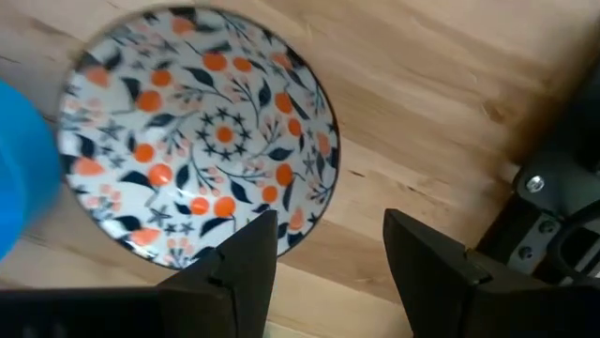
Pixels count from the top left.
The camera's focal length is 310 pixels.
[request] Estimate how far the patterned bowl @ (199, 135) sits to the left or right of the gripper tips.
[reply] left by 2.9 in
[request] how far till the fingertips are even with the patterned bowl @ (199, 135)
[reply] 3.2 in
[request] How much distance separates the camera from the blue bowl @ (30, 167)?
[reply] 5.9 in
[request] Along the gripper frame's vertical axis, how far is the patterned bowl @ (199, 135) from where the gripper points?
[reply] up by 0.4 in
